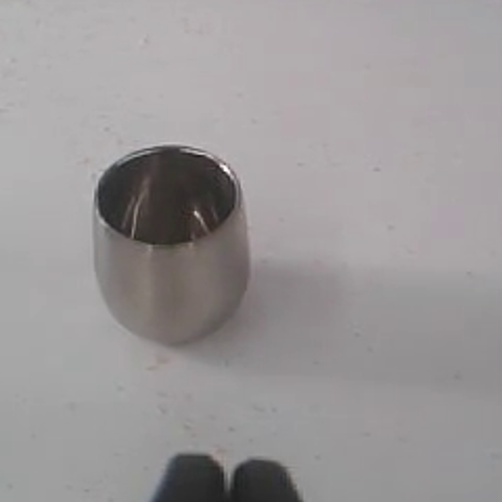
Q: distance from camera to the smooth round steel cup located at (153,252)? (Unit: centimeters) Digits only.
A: 44.6
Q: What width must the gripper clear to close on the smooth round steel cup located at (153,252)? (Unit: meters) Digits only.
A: 0.070
